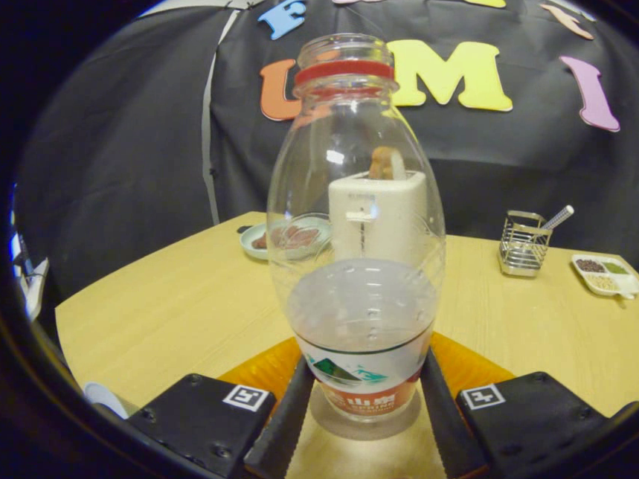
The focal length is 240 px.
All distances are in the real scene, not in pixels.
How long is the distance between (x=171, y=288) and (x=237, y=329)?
0.769ft

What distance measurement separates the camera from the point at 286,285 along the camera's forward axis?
0.087 m

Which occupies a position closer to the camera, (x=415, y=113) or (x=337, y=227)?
(x=337, y=227)

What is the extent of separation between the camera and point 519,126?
0.379m

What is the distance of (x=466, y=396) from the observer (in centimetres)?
5.9

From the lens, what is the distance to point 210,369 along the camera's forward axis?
0.689 ft

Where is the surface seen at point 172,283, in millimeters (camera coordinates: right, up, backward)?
(-304, -99, -425)

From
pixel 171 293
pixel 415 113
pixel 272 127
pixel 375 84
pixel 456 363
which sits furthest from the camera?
pixel 272 127

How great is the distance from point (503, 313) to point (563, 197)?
0.459 metres

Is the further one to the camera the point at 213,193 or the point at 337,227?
the point at 213,193

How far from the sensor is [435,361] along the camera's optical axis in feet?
0.320

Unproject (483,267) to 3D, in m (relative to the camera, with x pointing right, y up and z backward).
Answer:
(0.265, -0.054, -0.331)

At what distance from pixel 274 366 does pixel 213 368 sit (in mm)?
166

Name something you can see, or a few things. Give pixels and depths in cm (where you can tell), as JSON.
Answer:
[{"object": "wooden table", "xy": [180, 306], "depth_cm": 34.2}, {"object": "clear plastic bottle", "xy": [358, 208]}, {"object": "wire basket", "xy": [524, 242]}, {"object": "orange coaster", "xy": [254, 371], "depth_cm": 9.9}, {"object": "white divided dish", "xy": [605, 274]}]

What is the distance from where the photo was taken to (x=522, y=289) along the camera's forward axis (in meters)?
0.252

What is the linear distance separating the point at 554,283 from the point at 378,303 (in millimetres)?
374

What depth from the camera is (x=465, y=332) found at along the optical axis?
0.707 ft

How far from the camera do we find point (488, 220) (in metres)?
0.503
